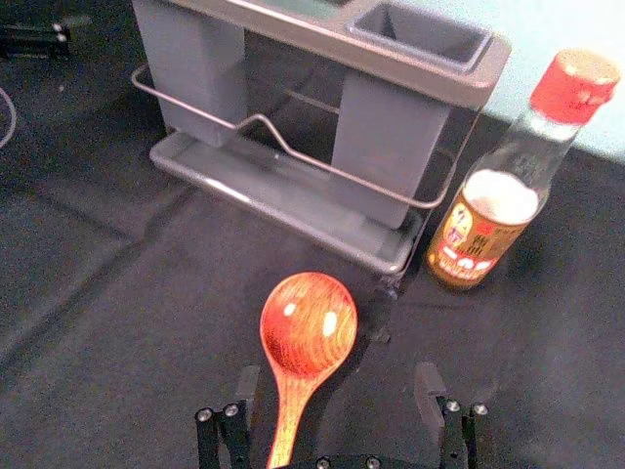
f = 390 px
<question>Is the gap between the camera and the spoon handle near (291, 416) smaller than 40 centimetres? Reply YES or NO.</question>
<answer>YES</answer>
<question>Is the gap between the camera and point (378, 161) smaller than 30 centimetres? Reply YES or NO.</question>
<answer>YES</answer>
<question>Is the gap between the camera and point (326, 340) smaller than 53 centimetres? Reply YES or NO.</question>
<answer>YES</answer>
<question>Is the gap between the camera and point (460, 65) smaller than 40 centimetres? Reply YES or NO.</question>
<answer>YES</answer>
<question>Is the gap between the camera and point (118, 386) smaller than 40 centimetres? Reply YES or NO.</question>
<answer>YES</answer>
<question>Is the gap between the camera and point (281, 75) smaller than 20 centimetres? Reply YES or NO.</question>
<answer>NO</answer>
